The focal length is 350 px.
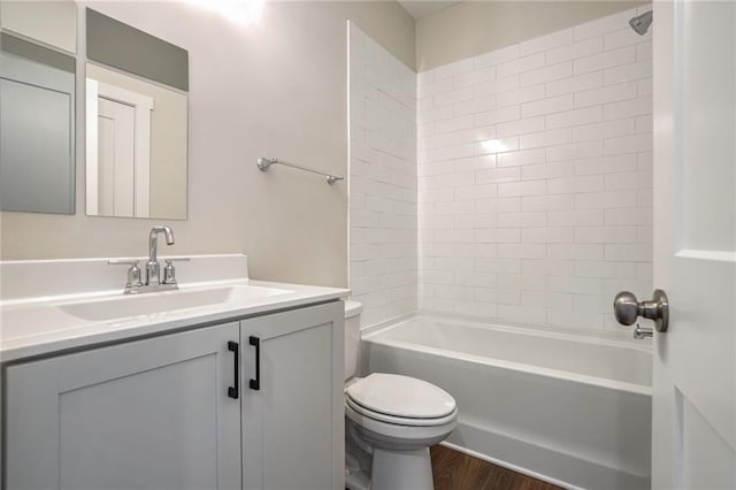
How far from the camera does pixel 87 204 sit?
106cm

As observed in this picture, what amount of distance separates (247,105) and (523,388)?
178cm

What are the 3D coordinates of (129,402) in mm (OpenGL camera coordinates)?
(-426, -280, -630)

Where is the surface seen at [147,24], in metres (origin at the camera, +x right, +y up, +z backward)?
(-0.74, 0.74, -1.19)

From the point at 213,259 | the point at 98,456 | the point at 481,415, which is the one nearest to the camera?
the point at 98,456

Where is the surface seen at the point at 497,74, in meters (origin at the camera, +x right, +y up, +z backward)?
(0.88, 1.16, -2.40)

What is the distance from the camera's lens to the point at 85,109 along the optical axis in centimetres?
105

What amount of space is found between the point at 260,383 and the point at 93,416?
327 millimetres

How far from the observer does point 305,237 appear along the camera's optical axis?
1.80 metres

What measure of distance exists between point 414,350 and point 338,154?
1.17 m

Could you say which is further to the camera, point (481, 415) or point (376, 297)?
point (376, 297)

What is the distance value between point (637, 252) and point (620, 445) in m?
1.06

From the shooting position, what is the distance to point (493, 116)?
2.41m

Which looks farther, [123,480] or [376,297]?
[376,297]

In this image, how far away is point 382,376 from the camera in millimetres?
1640

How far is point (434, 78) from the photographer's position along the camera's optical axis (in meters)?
2.66

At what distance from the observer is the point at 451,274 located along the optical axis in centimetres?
259

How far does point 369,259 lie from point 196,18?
1460 mm

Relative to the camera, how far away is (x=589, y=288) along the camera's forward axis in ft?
6.97

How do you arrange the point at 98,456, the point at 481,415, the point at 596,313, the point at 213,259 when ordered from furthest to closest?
the point at 596,313, the point at 481,415, the point at 213,259, the point at 98,456

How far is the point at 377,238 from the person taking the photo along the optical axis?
7.55 feet

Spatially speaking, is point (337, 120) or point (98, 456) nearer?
point (98, 456)

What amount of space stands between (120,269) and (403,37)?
242 cm
